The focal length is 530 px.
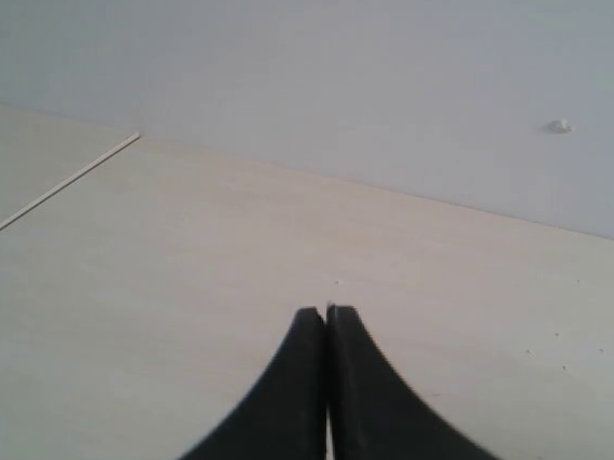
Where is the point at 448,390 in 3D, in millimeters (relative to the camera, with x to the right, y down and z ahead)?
(106, 120, 404)

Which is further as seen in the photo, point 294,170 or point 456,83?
point 294,170

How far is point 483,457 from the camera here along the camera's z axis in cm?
6.4

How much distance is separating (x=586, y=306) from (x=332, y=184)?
31.8 centimetres

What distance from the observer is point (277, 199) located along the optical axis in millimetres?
624

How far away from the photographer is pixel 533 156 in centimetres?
62.2

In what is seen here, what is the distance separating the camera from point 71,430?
33.5 centimetres

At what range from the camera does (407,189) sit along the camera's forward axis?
0.679m

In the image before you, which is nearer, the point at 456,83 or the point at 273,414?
the point at 273,414

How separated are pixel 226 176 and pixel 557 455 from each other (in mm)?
455

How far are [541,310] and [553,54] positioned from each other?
0.885ft

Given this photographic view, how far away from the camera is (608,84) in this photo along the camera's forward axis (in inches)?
22.05

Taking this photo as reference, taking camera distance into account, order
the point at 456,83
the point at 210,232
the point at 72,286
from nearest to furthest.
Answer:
1. the point at 72,286
2. the point at 210,232
3. the point at 456,83

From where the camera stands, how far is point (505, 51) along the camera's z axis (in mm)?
561

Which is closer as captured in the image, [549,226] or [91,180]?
[91,180]

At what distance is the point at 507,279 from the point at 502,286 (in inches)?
0.62

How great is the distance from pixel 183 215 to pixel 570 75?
441mm

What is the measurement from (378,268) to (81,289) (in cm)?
27.1

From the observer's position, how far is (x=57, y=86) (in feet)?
2.294

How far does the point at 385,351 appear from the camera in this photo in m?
0.430

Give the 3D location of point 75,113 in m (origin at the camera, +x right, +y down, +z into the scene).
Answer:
(-0.310, -0.157, 0.718)

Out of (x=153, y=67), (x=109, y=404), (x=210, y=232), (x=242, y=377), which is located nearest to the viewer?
(x=109, y=404)

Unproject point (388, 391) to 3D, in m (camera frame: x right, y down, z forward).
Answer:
(0.012, 0.024, 0.082)
